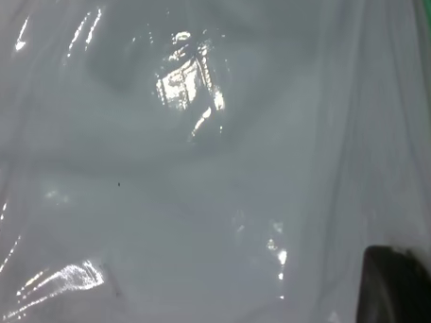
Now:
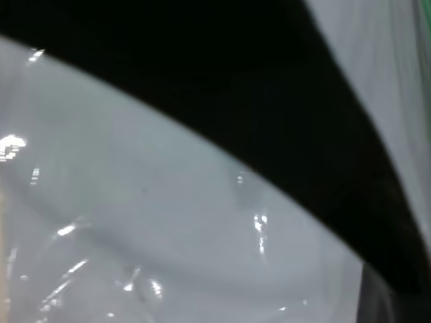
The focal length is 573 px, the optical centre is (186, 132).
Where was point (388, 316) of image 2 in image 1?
on the gripper
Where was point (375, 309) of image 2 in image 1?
on the gripper
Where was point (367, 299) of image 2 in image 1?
on the gripper
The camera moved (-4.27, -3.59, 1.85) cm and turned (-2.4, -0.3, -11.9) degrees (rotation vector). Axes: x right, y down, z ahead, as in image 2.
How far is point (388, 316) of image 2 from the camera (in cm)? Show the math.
Same point in image 1: it moves with the camera, so can't triangulate
Estimated depth ≈ 9.7 cm
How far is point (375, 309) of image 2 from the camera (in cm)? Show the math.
Same point in image 1: it moves with the camera, so can't triangulate
Estimated depth ≈ 10.7 cm
